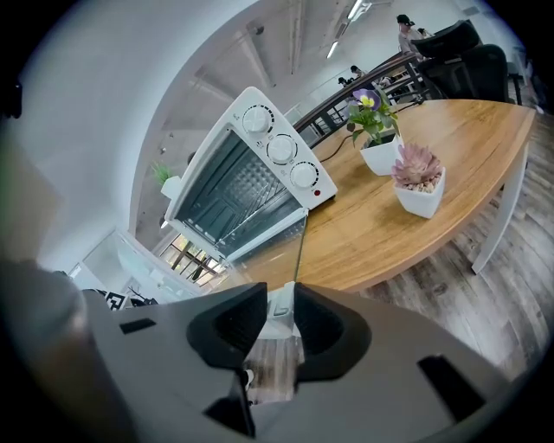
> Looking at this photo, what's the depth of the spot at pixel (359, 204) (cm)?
Its depth is about 21.5 cm.
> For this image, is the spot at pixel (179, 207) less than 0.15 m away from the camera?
No.
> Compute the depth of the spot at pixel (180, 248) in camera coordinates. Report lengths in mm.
It's roughly 4723 mm from the lens.
